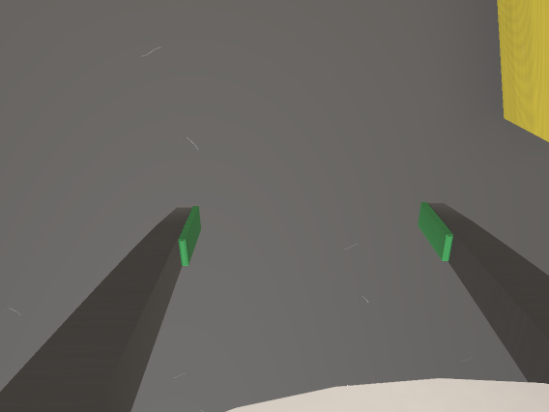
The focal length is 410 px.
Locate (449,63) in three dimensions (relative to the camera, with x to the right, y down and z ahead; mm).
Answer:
(85, -69, 197)

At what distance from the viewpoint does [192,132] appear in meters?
0.202

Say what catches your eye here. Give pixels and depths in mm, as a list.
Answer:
- block [545,48]: 165 mm

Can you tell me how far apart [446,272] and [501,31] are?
146mm

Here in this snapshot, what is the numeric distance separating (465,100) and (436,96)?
0.016 metres

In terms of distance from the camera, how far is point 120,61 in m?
0.182

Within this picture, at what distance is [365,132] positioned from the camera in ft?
0.691

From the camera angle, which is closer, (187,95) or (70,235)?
(187,95)

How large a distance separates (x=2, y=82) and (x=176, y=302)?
0.483ft

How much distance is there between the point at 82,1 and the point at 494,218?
24.4 cm

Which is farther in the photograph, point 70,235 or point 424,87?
point 70,235

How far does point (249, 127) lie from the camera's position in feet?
0.666

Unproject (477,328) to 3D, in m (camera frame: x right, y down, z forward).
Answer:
(0.147, 0.088, 0.296)

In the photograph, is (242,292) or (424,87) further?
(242,292)

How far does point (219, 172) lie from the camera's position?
21.4 cm

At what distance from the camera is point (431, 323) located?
0.945 feet

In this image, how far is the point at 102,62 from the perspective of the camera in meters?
0.181

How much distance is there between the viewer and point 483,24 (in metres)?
0.190
